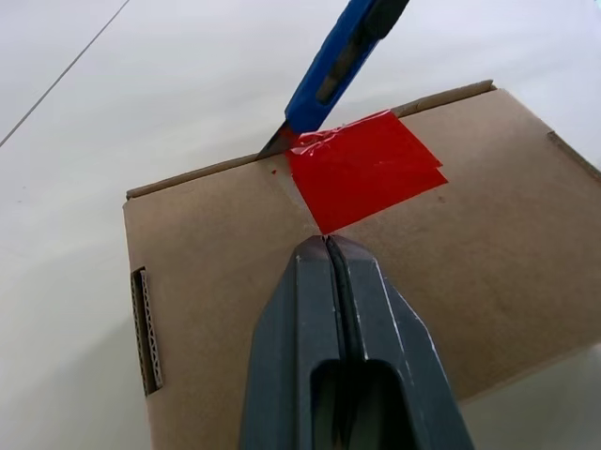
Prompt: Where in the image do you see the tape, and how far from the camera (in centimeters)?
Response: 365,169, 13 centimeters

